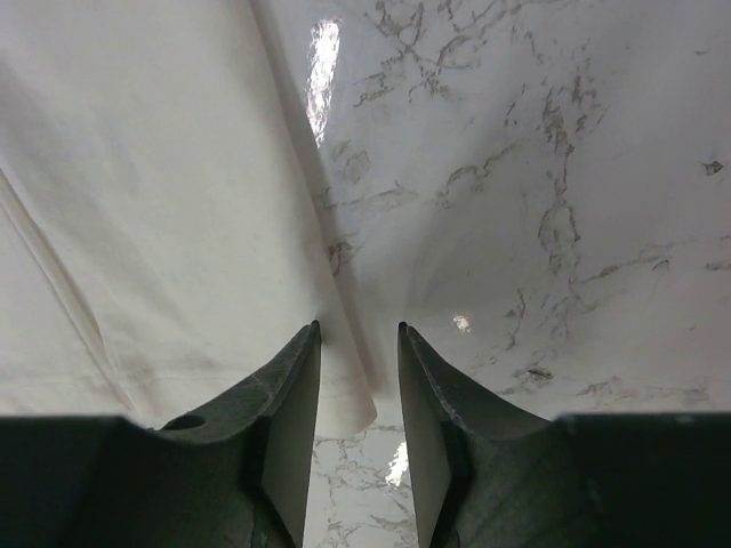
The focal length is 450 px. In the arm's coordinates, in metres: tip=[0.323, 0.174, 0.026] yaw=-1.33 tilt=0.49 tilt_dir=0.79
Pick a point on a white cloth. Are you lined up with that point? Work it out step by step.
White cloth: at (163, 259)
Going straight down, the gripper lands at: (369, 314)
Error right in the image ≈ -0.085 m
Error up in the image ≈ 0.012 m
Image right, in the arm's axes = (cos(yaw), sin(yaw)) = (cos(-1.33), sin(-1.33)) = (0.238, -0.971)
Image up, in the arm's axes = (-sin(yaw), cos(yaw)) = (0.971, 0.238)
Move = error right × image right + error up × image up = -0.085 × (0.238, -0.971) + 0.012 × (0.971, 0.238) = (-0.009, 0.085) m
Target = tip + move = (0.323, 0.174) + (-0.009, 0.085) = (0.314, 0.259) m
Length of the move = √((-0.009)² + 0.085²) = 0.085 m
Lined up (within 0.02 m)? 0.085 ≥ 0.02, so no
